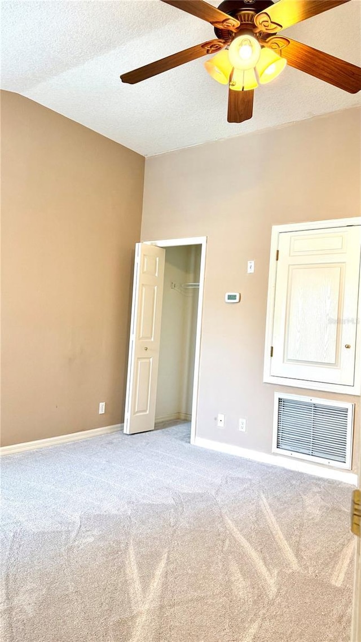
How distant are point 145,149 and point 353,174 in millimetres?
2326

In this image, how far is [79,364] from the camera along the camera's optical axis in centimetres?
419

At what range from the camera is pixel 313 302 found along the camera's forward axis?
11.8ft

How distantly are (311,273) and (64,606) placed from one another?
2980 mm

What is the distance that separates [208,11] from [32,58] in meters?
1.77

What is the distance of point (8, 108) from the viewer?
352cm

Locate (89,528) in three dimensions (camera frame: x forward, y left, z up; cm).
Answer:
(235, 52, -118)

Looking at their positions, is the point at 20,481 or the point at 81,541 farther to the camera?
the point at 20,481

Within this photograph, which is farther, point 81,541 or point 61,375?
point 61,375

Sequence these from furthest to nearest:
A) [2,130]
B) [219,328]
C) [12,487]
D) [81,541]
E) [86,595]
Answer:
[219,328]
[2,130]
[12,487]
[81,541]
[86,595]

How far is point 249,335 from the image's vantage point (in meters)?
3.98

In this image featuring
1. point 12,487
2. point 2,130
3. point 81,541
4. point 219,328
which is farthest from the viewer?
point 219,328

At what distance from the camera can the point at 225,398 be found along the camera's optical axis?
410 cm

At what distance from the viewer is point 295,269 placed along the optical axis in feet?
12.2

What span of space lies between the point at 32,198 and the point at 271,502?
3.18 meters

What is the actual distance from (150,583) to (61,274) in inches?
113

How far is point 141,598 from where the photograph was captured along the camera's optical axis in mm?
1760

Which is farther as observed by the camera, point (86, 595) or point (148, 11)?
point (148, 11)

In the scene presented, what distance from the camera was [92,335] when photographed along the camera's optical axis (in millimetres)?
4332

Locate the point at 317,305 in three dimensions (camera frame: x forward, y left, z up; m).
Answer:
(3.57, -1.18, 0.13)

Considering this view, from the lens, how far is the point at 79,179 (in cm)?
414

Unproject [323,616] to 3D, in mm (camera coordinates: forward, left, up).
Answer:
(1725, -596, -1234)

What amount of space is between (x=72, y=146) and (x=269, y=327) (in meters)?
2.60
